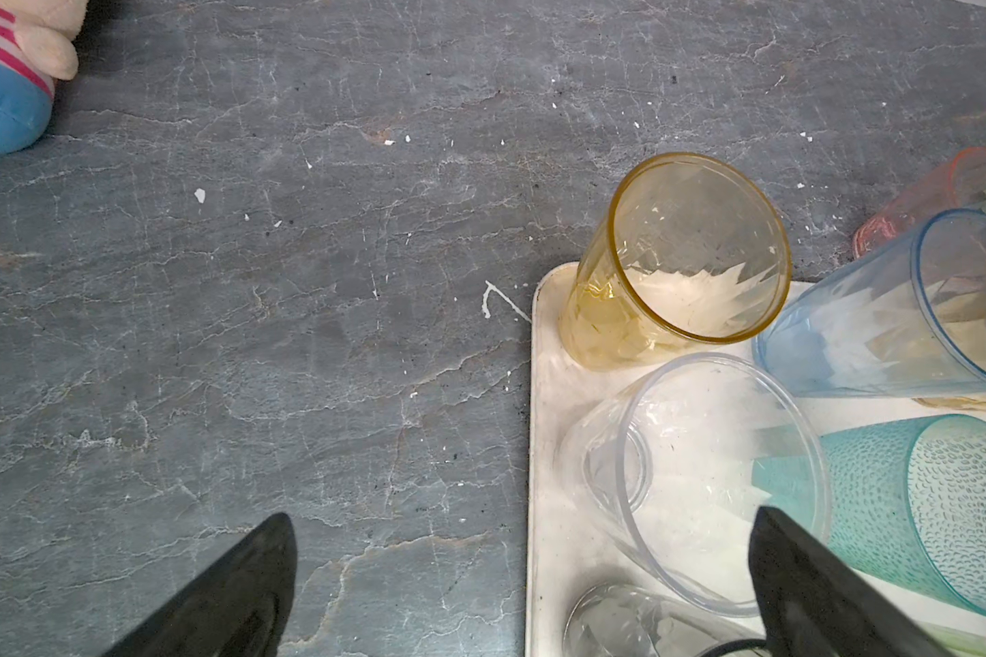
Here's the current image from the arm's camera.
in-plane offset from the tool axis to the tray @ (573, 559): 31 mm right, then 174 mm down
the tray axial distance ahead of gripper: 114 mm
